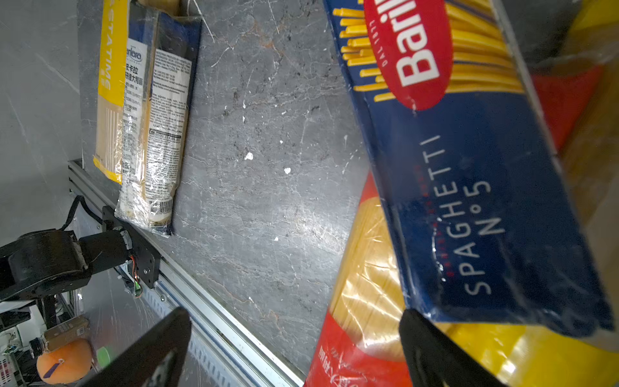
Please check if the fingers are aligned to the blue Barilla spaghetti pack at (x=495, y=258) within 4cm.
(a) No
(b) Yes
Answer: (a)
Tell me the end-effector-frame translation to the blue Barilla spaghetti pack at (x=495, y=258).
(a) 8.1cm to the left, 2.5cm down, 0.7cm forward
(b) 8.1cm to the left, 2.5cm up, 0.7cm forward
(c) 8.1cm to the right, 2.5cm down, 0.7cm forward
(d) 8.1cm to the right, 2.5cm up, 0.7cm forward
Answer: (d)
